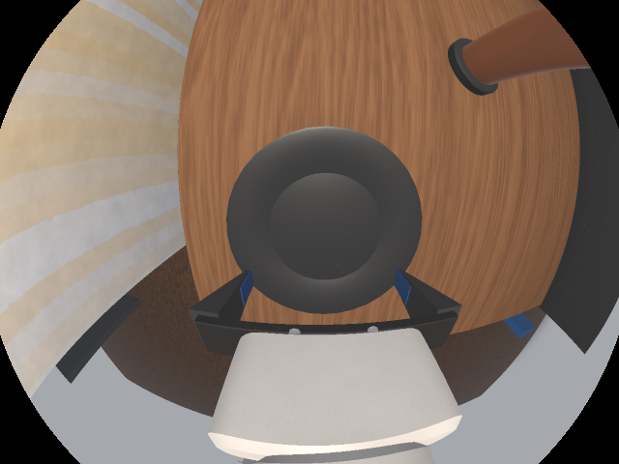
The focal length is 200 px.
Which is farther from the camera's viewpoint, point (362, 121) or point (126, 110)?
point (126, 110)

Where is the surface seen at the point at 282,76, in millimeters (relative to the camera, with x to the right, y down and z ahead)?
(-30, -177, 183)

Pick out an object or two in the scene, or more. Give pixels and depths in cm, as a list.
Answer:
- plate (324,219): 23.4 cm

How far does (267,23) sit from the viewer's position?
15.4 cm

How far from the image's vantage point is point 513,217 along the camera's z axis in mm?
227

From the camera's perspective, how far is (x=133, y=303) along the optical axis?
1411 millimetres

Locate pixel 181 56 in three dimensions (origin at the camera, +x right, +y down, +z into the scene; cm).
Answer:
(-46.0, -63.0, 42.6)

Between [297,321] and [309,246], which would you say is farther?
[297,321]

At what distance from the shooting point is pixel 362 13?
144mm

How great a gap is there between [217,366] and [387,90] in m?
2.576

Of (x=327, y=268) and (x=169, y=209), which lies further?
(x=169, y=209)

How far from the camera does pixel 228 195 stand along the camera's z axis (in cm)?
23.1

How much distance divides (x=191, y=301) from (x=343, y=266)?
5.474 ft

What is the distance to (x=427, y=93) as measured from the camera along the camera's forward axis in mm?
180

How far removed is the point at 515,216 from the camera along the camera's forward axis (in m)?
0.225

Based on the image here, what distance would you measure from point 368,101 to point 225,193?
200mm

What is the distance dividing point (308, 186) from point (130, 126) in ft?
1.773

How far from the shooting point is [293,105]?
7.68 inches
